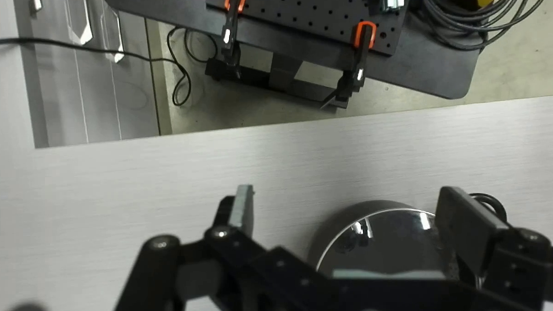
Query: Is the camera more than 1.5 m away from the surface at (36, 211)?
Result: Nope
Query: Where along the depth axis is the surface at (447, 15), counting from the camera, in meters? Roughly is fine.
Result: I'd estimate 0.53 m.
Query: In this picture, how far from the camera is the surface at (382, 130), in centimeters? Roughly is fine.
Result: I'd estimate 58 cm.
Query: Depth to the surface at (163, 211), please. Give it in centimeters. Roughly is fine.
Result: About 59 cm from the camera.
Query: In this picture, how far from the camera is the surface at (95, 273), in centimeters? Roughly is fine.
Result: Maybe 59 cm.
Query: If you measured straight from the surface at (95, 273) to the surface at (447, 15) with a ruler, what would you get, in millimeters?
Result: ~724 mm
